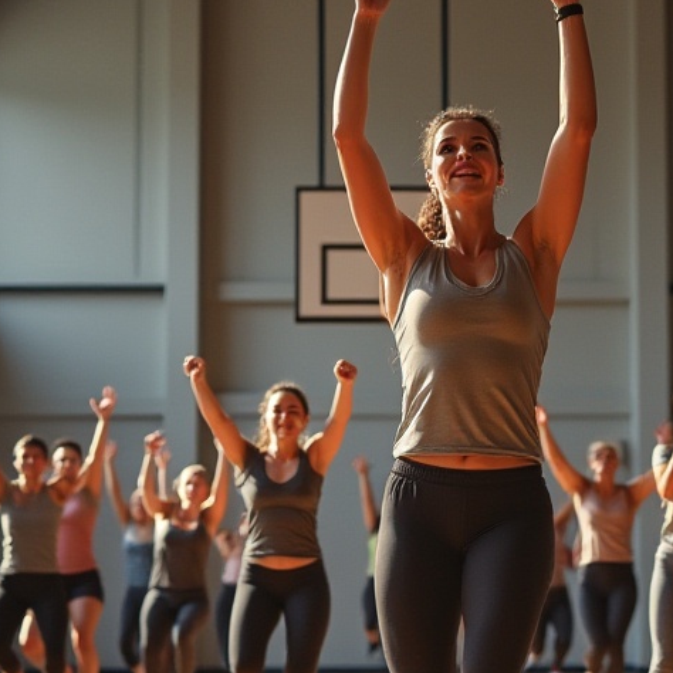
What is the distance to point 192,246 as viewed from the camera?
14227 millimetres

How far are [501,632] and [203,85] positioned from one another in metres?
12.0

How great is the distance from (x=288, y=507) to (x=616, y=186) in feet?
28.8

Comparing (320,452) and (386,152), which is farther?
(386,152)

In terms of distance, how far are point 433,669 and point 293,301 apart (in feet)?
37.5

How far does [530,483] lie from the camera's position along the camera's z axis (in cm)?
312

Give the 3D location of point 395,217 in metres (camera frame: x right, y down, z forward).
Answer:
(0.12, -0.24, 3.21)

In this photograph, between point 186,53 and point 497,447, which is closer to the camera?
point 497,447

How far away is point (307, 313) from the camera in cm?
1025

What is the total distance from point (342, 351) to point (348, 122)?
11.1 metres

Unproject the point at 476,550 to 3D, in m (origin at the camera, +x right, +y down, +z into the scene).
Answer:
(0.27, 0.42, 3.08)

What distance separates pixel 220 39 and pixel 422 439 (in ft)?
39.3

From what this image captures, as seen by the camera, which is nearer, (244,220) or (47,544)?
(47,544)

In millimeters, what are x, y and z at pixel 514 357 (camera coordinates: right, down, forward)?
(348, 40, 3078)

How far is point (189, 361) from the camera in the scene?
6078 millimetres

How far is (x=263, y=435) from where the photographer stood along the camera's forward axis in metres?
6.45

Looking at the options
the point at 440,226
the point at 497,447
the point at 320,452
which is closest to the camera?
the point at 497,447

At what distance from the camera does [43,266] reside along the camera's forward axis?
47.9 feet

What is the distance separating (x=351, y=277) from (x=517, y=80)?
4903mm

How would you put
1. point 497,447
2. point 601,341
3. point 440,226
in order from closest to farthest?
point 497,447 < point 440,226 < point 601,341

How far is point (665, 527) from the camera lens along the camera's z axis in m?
6.11

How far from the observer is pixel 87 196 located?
48.1 feet

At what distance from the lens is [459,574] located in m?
3.12
